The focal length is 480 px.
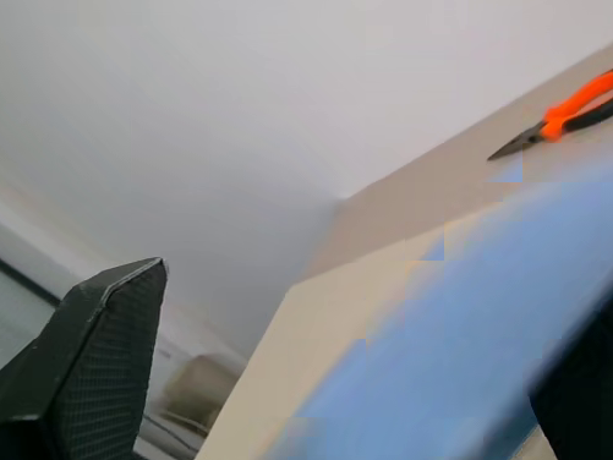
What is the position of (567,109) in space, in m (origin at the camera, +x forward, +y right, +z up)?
(0.506, 0.265, 0.123)

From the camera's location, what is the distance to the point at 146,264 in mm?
91

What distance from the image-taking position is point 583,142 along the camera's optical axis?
461 millimetres

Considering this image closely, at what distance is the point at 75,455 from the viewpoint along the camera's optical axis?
59 millimetres

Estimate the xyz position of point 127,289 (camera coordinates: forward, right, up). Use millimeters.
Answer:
(78, -29, -10)

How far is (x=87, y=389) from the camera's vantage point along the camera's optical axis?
0.204 ft

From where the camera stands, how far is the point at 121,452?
7.0cm

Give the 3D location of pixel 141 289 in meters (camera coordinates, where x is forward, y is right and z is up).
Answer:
(0.084, -0.029, -0.010)

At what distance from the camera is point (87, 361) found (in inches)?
2.46

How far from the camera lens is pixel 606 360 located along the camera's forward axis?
6.8cm

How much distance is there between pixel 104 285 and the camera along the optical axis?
7.5 cm

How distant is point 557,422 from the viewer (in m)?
0.076
